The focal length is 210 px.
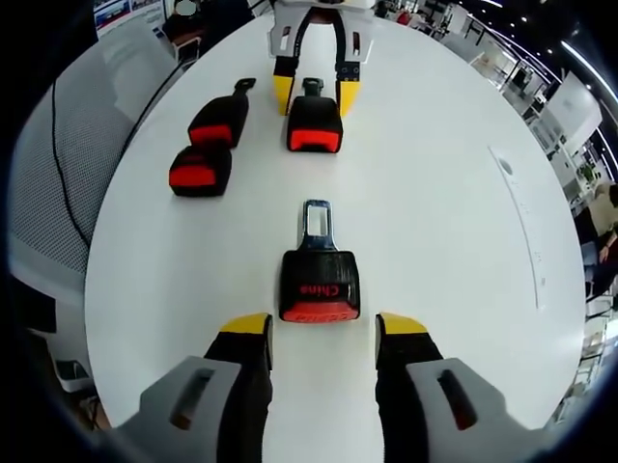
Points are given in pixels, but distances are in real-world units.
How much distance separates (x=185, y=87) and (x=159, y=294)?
0.34 m

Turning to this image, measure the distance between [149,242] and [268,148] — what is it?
148mm

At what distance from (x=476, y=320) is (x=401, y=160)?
0.623 feet

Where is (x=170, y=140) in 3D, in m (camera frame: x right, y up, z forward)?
(-0.177, 0.109, 0.186)

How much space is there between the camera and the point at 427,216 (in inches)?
7.05

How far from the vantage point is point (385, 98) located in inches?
9.91

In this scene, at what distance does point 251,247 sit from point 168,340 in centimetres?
10.7

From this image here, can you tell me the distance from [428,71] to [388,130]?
0.36m

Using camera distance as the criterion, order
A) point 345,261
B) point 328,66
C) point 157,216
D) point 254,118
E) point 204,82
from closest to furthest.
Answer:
point 345,261 < point 157,216 < point 254,118 < point 204,82 < point 328,66

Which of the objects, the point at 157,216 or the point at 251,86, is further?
the point at 251,86

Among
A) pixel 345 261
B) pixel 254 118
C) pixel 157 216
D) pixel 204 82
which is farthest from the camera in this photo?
pixel 204 82

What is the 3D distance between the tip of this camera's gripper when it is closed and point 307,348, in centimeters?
2.4

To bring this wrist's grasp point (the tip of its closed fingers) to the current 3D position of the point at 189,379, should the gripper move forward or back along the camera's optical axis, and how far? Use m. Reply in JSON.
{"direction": "back", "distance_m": 0.079}

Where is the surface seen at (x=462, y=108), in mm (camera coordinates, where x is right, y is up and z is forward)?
(311, 258, 294)

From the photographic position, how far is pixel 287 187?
0.569 ft

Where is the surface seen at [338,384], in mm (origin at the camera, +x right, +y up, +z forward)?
(17, -112, 118)

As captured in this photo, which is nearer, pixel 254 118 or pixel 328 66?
pixel 254 118

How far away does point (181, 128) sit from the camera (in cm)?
19.5

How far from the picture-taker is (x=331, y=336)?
0.433ft

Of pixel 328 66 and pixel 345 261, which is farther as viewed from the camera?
pixel 328 66

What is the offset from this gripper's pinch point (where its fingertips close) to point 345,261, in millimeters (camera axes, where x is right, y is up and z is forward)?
(15, 42, 2)

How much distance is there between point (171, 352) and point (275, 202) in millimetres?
155

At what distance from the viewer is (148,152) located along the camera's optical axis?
178 millimetres

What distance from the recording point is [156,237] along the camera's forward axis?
14.3 centimetres

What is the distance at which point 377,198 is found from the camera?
7.06 inches

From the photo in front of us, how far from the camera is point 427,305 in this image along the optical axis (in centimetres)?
14.7

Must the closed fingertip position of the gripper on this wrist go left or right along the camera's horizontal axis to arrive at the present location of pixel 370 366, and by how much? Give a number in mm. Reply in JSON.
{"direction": "right", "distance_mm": 37}
